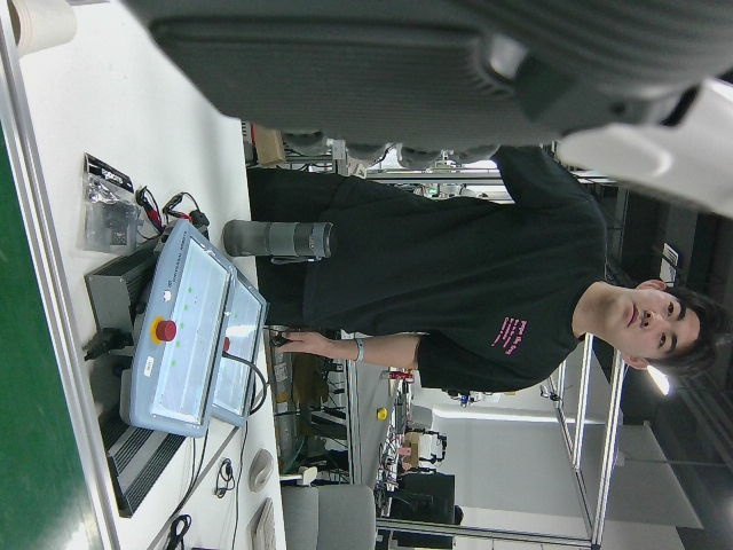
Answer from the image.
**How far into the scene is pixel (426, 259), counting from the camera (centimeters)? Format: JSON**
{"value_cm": 114.4}

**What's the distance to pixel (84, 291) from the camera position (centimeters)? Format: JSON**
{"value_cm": 68.5}

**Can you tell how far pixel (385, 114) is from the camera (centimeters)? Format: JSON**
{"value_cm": 9.9}

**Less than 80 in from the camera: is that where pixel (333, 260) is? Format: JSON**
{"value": true}

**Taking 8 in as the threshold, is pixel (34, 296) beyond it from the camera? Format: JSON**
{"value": true}

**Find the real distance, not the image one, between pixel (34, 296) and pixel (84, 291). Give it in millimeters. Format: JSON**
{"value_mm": 435}

